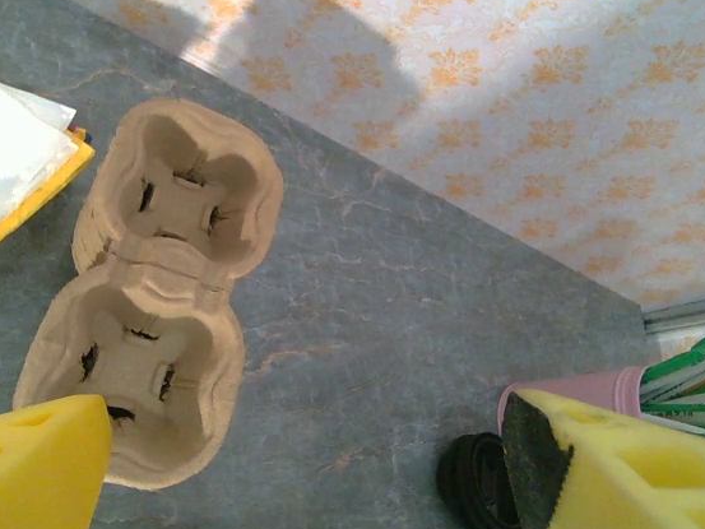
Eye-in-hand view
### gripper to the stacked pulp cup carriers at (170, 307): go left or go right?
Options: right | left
left

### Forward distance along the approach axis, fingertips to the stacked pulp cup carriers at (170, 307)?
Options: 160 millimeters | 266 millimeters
160 millimeters

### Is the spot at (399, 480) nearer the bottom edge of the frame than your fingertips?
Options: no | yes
yes

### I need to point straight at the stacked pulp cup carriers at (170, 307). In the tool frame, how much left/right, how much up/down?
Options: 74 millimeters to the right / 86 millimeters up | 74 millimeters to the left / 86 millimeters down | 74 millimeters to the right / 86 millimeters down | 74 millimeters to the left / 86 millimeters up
74 millimeters to the left / 86 millimeters down

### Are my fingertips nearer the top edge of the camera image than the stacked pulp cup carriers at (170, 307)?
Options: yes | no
no

